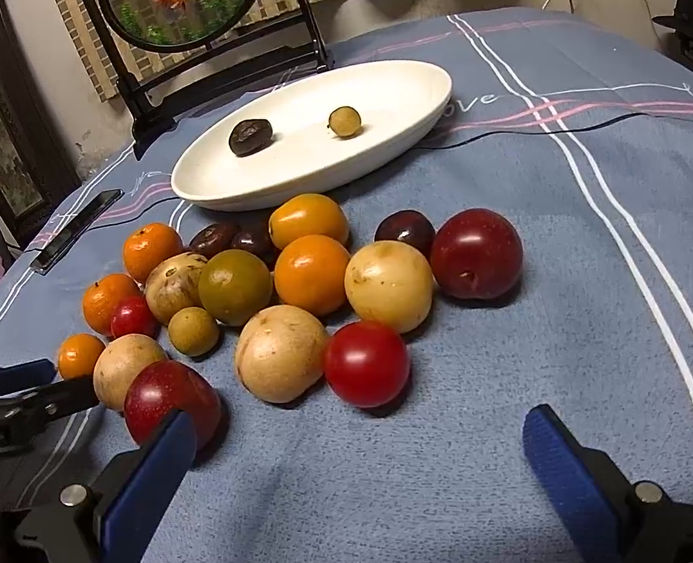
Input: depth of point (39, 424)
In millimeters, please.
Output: 140 millimeters
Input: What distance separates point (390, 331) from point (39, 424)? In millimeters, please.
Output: 173 millimeters
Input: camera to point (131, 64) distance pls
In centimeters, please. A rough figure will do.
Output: 105 centimeters
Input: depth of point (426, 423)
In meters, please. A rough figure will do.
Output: 0.13 meters
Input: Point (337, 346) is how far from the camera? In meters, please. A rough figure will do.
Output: 0.14 meters
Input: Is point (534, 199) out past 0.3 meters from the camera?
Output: no
